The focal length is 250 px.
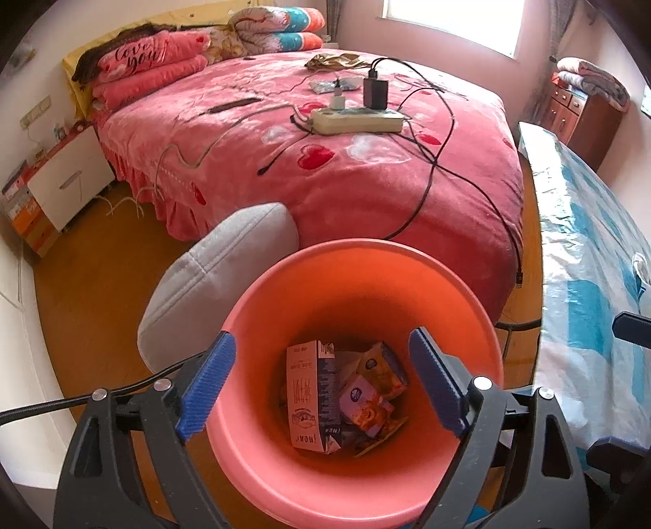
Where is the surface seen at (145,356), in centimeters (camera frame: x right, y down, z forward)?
(-18.1, 9.3, 19.6)

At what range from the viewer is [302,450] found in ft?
0.77

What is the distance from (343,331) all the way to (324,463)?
0.17m

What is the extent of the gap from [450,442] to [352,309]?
6.98 inches

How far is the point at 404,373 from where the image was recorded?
29.3 cm

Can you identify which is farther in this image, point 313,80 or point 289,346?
point 313,80

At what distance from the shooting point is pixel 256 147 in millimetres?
367

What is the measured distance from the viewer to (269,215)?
290mm

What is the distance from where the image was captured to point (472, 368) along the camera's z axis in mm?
171

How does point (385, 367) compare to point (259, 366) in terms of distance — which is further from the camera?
point (385, 367)

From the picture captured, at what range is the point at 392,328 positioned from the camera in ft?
0.94

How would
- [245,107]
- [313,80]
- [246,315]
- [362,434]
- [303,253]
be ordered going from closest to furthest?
[246,315]
[303,253]
[362,434]
[245,107]
[313,80]

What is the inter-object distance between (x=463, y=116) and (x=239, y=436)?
77.3cm

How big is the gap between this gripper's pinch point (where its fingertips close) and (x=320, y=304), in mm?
127

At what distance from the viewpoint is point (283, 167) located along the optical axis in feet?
1.11

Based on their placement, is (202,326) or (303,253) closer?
(303,253)

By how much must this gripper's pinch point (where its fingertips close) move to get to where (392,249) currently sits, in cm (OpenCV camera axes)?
(5.9, -4.8, 7.0)

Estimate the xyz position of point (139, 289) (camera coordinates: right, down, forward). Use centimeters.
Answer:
(-63.3, 8.3, 69.7)

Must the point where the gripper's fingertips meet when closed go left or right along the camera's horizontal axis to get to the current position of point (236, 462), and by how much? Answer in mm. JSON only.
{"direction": "left", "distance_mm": 48}

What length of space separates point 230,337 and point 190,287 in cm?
14.3

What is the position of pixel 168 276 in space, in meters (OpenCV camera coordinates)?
(-0.153, 0.010, 0.215)

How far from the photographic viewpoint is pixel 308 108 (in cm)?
47.7

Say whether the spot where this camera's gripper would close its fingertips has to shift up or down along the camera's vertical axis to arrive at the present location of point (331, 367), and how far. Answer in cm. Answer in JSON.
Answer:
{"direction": "down", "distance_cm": 7.6}

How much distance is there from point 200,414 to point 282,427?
0.23m

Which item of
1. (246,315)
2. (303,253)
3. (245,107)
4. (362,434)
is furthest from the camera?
(245,107)

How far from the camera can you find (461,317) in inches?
7.39

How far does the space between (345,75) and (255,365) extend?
0.92m
